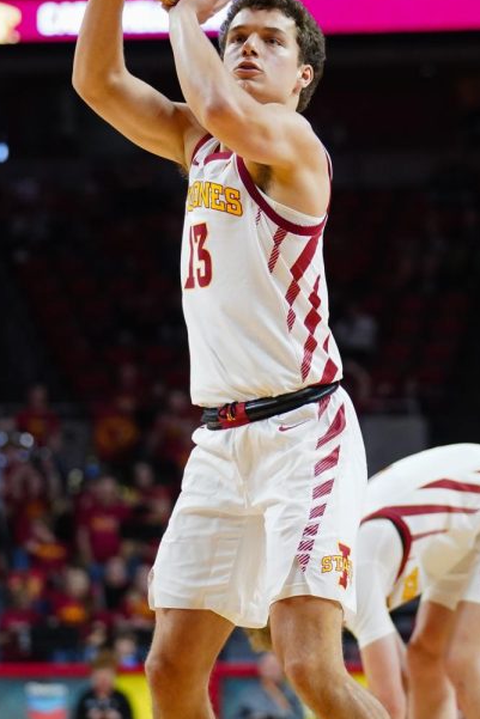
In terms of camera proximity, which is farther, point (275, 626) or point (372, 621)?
point (372, 621)

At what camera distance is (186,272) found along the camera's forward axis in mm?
6116

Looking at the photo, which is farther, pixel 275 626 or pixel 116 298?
pixel 116 298

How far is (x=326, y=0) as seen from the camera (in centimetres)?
2469

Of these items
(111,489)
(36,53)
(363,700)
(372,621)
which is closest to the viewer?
(363,700)

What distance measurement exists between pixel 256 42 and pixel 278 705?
11.5 metres

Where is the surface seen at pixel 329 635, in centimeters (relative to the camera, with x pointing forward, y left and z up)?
(577, -25, -77)

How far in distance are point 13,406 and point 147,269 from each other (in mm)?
2805

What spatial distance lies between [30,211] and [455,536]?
69.6 ft

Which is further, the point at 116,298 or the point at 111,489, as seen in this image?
the point at 116,298

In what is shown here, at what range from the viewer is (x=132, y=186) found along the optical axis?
28773mm

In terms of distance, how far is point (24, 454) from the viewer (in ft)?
76.7

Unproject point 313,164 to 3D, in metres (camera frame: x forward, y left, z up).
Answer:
(5.97, -0.21, 0.57)

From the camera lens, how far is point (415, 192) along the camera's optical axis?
2800 centimetres

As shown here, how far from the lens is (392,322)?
25.9 m

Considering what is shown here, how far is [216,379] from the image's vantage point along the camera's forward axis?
237 inches

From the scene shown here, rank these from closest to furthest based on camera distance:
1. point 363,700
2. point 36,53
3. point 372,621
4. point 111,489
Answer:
point 363,700 → point 372,621 → point 111,489 → point 36,53

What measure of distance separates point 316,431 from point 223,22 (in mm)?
1369

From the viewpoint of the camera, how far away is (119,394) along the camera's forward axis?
25314 millimetres

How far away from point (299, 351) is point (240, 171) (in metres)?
0.56

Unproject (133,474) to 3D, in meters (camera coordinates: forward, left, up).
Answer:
(22.88, 1.18, -1.27)

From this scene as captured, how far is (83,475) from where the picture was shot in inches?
919

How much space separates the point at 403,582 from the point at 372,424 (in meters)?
16.1
